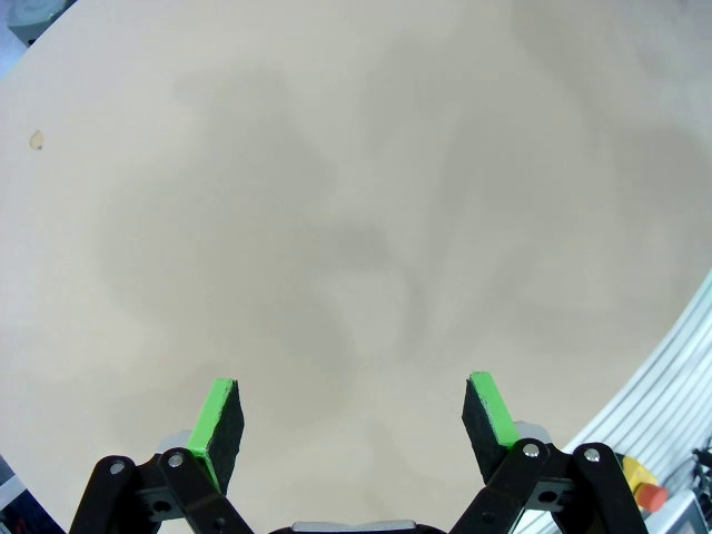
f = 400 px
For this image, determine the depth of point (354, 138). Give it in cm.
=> Its depth is about 27.1 cm.
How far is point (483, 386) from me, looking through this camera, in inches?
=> I'd say 4.9 in.
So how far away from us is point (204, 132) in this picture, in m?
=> That's 0.262 m.
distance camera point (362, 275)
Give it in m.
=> Somewhere near 0.276 m.
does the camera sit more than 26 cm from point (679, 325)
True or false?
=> True
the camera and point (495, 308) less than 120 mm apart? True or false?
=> False
